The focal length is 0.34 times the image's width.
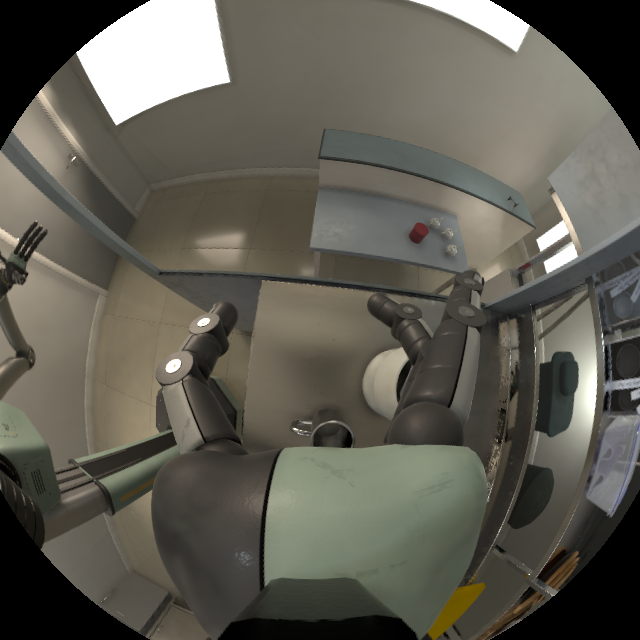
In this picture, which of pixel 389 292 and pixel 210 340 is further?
pixel 389 292

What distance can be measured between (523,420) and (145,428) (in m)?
2.032

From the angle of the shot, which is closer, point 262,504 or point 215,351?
point 262,504

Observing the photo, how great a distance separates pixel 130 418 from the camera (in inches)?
43.34

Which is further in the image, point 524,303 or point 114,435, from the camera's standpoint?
point 114,435

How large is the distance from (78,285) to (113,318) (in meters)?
0.448

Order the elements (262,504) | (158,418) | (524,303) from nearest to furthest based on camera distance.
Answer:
(262,504)
(524,303)
(158,418)

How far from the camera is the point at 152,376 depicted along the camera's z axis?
3.915 ft

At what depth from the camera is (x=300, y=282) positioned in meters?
0.480

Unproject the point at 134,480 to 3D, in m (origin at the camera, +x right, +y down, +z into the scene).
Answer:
(-0.590, 0.510, 0.374)

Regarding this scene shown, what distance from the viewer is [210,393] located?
7.7 cm

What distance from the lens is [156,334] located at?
4.138ft

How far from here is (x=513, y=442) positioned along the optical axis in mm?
355

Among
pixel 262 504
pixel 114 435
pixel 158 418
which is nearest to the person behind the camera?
pixel 262 504

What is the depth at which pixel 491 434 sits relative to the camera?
1.319 feet

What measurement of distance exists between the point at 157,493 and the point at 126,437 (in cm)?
202.2

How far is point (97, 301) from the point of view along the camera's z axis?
1.191 metres

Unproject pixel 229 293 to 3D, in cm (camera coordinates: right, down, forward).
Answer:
(-26.3, -7.7, 59.5)

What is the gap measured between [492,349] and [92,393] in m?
2.626

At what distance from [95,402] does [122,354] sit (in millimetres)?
636

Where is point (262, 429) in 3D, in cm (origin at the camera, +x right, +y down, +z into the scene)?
(-11.8, 22.5, 40.0)

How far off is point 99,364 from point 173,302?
1.013 metres

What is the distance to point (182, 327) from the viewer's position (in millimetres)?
1282
